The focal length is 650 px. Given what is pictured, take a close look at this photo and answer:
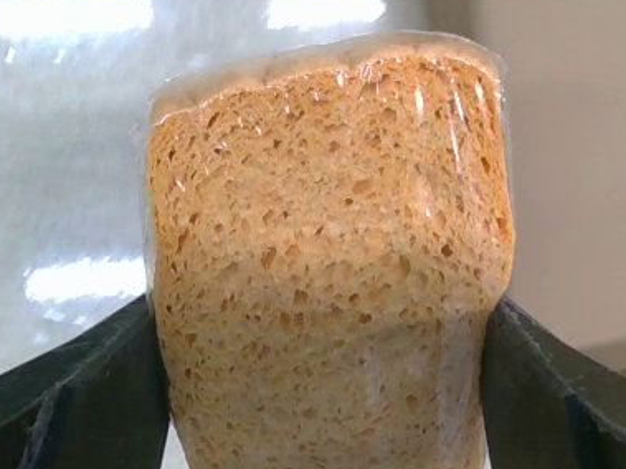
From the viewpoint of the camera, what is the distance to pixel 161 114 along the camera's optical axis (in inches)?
4.58

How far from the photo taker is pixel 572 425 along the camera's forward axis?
0.078 meters

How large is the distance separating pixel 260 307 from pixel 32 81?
0.495 ft

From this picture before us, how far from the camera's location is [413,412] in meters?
0.127

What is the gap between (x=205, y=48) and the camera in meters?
0.225

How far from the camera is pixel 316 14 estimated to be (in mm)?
225

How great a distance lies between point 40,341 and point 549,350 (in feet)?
0.653

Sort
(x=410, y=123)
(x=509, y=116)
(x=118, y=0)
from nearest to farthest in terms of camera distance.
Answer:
(x=410, y=123)
(x=118, y=0)
(x=509, y=116)

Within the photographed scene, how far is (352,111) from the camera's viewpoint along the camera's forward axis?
113mm

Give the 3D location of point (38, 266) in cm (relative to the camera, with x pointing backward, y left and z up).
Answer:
(-23.8, 9.7, -1.1)

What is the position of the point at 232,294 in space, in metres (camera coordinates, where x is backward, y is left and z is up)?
(-0.117, 0.014, -0.011)

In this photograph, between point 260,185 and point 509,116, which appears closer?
point 260,185

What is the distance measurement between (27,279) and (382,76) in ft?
0.574

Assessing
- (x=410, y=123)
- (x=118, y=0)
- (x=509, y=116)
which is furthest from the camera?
(x=509, y=116)

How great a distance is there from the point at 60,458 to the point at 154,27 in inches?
6.67

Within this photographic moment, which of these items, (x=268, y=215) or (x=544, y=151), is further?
(x=544, y=151)

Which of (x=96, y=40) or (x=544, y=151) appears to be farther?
(x=544, y=151)

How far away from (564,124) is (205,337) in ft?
0.591

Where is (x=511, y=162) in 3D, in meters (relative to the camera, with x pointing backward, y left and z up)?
(-0.244, -0.077, 0.028)

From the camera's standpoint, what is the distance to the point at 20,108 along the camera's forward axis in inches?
8.83

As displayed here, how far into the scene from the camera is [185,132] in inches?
4.51

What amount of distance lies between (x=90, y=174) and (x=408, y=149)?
15.2 cm

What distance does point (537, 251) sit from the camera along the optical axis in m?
0.253
